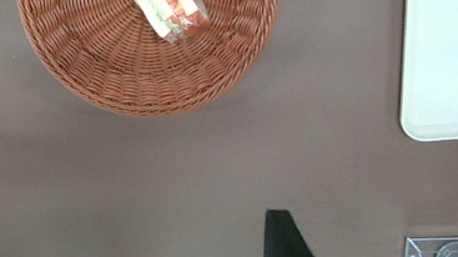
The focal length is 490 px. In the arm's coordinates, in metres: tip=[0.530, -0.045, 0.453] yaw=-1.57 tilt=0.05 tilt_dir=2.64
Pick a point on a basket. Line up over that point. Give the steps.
Basket: at (90, 35)
Spot straight below the gripper: (158, 27)
Gap right in the image ≈ -0.084 m
Gap up in the image ≈ -0.007 m
Image right, in the arm's axes = (cos(yaw), sin(yaw)) = (cos(-1.57), sin(-1.57)) = (0.001, -1.000)
Image up, in the arm's axes = (-sin(yaw), cos(yaw)) = (1.000, 0.001)
Move = gap right * image right + gap up * image up = -0.084 * (0.001, -1.000) + (-0.007) * (1.000, 0.001) = (-0.007, 0.084) m
New position = tip + move = (0.530, -0.045) + (-0.007, 0.084) = (0.523, 0.039) m
Length of the move = sqrt((-0.007)^2 + 0.084^2) = 0.084 m
Lined up before moving (within 0.02 m)? 0.084 >= 0.02, so no
